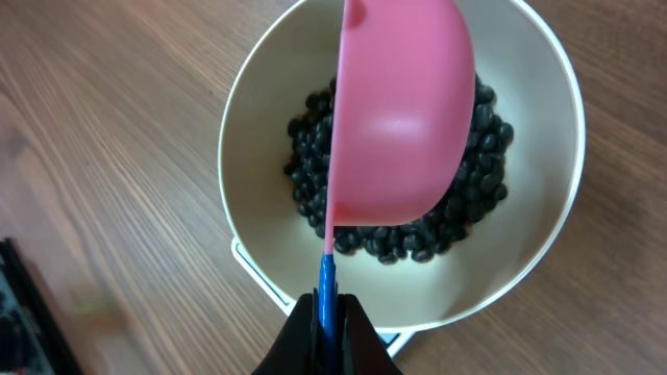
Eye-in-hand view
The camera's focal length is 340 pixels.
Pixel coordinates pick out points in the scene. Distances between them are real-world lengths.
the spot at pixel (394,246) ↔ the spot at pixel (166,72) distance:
30.6 centimetres
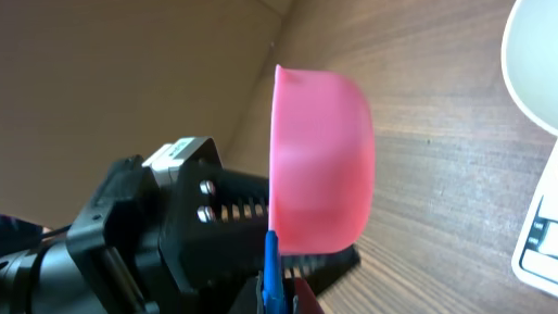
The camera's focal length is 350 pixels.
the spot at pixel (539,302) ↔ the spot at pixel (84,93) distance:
79.6 centimetres
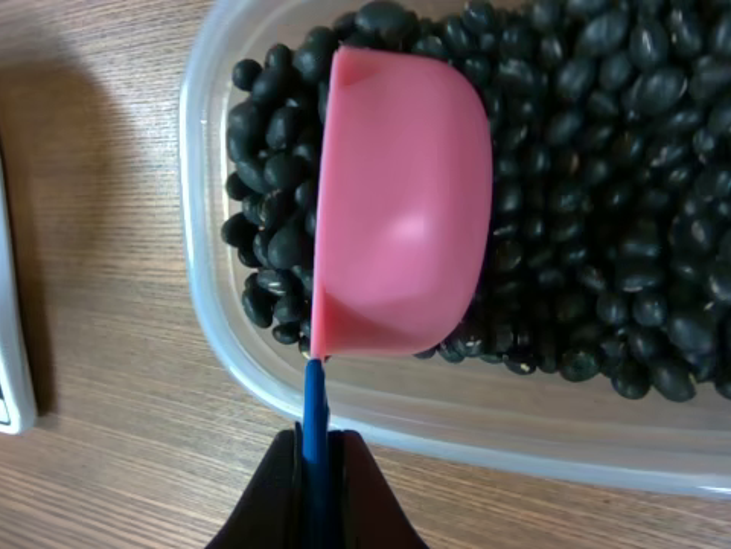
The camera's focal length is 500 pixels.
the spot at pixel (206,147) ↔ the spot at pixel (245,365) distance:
5.9 centimetres
